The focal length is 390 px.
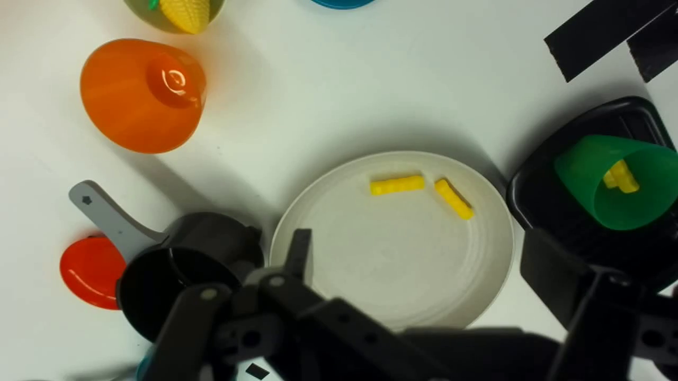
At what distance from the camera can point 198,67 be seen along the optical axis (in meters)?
0.325

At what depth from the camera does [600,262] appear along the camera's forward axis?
452mm

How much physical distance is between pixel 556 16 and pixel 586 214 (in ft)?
0.699

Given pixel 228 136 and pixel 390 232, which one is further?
pixel 390 232

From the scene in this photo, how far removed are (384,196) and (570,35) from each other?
218 mm

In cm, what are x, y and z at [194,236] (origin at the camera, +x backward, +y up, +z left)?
(-33.8, -3.9, 12.7)

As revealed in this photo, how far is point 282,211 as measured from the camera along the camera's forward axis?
0.399m

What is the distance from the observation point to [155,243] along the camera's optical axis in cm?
32.6

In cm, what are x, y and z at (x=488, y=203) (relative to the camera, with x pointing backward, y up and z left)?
(-38.7, -1.2, -14.7)

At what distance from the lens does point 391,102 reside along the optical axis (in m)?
0.358

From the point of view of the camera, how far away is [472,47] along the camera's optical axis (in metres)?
0.342

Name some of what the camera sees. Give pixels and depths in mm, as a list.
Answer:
- cream plate (392, 253): 421 mm
- orange cup (133, 100): 308 mm
- black pot (185, 270): 411 mm

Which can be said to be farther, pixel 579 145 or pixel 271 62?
pixel 579 145

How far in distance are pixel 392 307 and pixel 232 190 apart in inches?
8.88

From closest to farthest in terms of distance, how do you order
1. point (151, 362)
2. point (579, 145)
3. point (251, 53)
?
1. point (151, 362)
2. point (251, 53)
3. point (579, 145)

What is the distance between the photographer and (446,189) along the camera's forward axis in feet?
1.257

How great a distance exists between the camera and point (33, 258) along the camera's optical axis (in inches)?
15.97

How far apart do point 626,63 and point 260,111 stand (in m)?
0.340
